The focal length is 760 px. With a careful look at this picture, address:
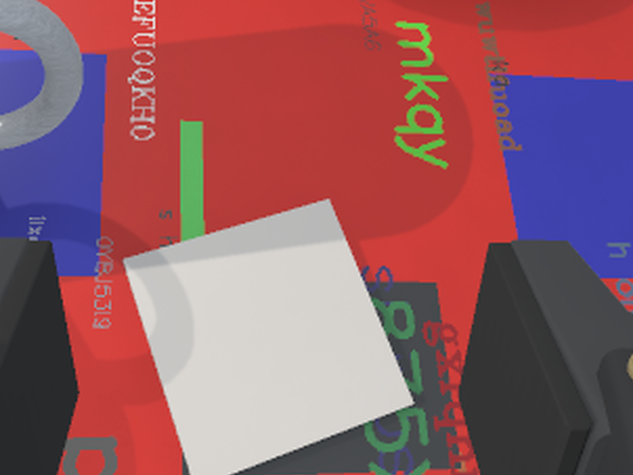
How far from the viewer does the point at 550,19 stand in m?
0.311

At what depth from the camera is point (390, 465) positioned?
0.778 feet

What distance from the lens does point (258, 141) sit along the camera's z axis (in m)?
0.263

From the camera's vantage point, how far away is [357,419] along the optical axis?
0.236 m

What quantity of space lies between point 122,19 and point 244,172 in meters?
0.073

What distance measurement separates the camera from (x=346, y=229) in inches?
10.23

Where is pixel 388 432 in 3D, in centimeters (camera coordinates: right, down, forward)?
(2.2, 6.0, 24.0)

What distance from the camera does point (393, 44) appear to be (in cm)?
29.0

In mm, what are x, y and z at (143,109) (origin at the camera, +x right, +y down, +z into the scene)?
(-60, -44, 257)

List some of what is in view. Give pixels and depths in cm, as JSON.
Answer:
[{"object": "tile", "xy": [265, 340], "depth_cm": 23.7}]

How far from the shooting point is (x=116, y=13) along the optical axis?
267 millimetres

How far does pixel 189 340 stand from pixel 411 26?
150 mm

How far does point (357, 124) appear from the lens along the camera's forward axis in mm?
274
